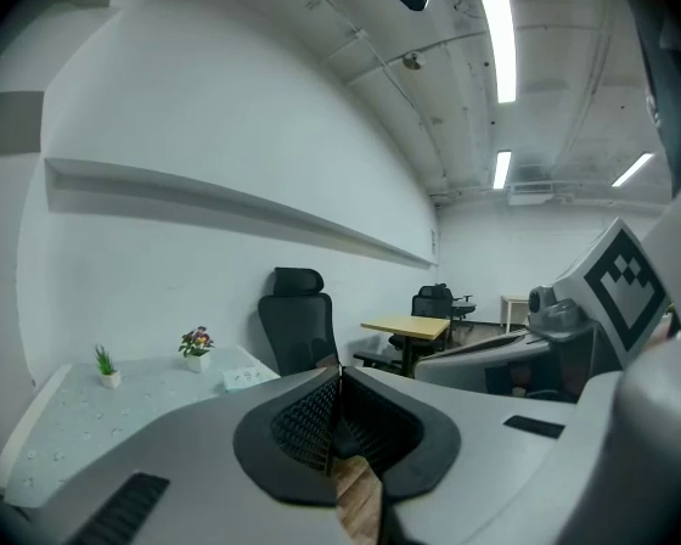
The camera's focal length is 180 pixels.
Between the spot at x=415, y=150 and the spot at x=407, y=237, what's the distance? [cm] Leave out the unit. 160.4
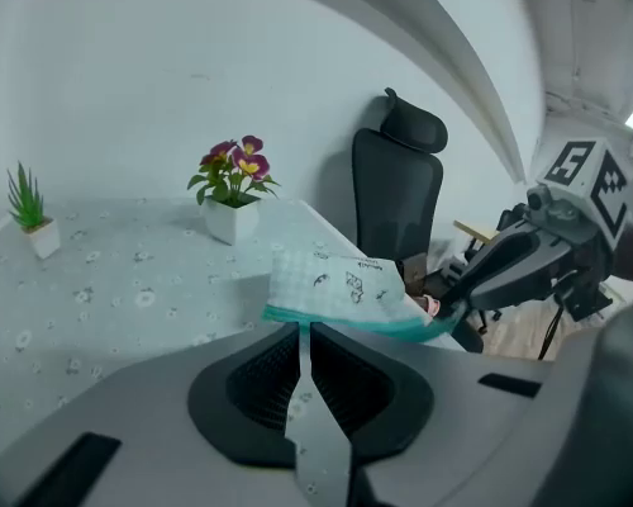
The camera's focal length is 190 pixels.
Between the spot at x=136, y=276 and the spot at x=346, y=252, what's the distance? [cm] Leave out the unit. 31.7
